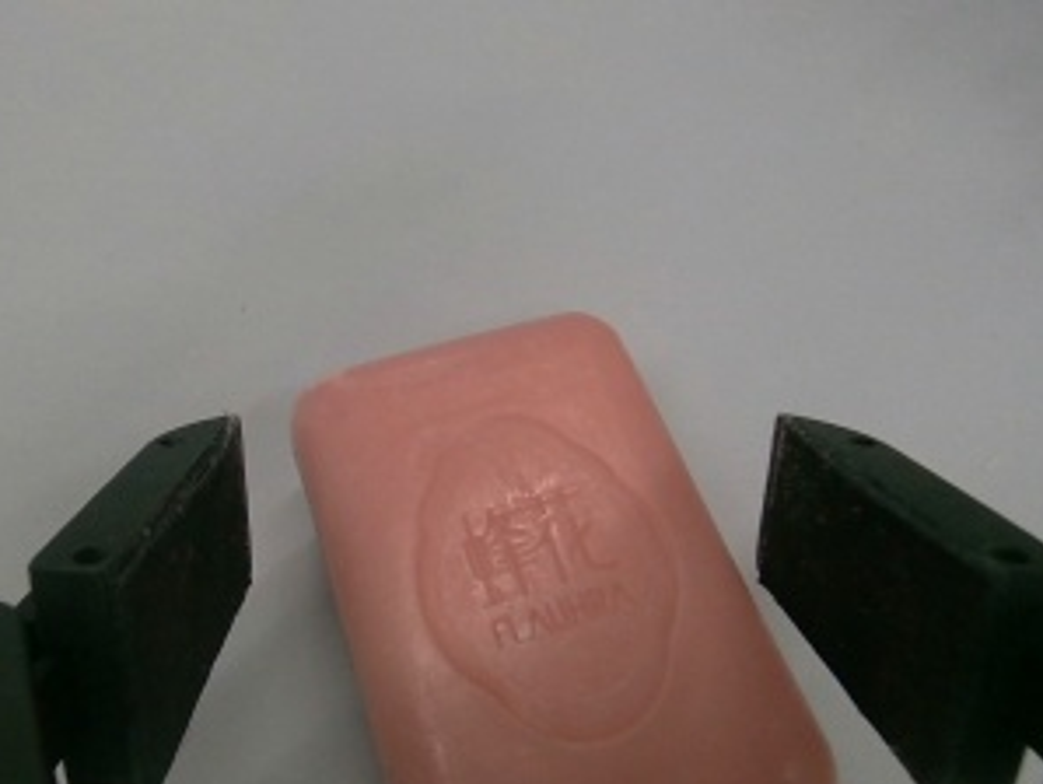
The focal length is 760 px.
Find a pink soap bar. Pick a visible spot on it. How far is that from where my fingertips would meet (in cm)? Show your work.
Where the fingertips would meet: at (488, 470), depth ~ 11.4 cm
Pink soap bar: at (586, 708), depth ~ 8.8 cm
Forward = object depth - fingertip depth = 8.8 - 11.4 = -2.6 cm
Right of the fingertips ~ 0.9 cm
Down from the fingertips ~ 2.6 cm
Total distance = sqrt(forward**2 + right**2 + down**2) = sqrt((-2.6)**2 + 0.9**2 + 2.6**2) = 3.8 cm
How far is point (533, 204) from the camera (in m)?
0.161
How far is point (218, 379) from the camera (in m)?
0.141
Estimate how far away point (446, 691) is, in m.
0.090
